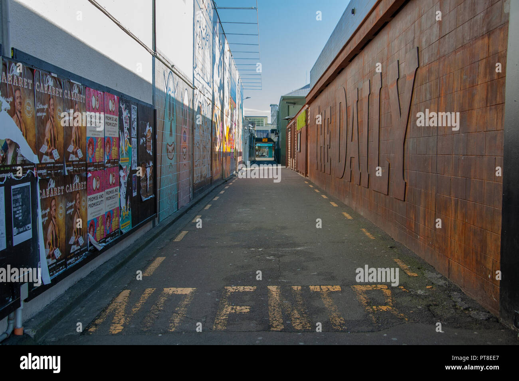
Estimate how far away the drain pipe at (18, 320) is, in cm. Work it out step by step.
Opposite edges: (21, 300), (21, 335)
Actual span ≈ 31.4 cm
Span in the image = 335 − 300 = 35 px
Focal length ≈ 410 px
Distance = focal length × actual span / span in the image = 410 × 31.4 / 35 = 367.8 cm
